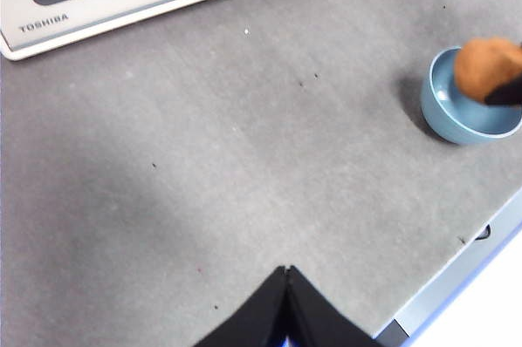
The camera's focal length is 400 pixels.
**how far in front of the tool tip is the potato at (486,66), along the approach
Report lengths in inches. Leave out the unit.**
10.1

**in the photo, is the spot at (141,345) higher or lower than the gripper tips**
Lower.

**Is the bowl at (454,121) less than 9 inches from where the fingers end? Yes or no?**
No.

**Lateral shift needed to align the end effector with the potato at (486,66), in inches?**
right 6.8

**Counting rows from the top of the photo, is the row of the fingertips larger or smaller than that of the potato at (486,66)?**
Larger.

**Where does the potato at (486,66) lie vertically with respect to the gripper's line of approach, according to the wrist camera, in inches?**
up 2.3

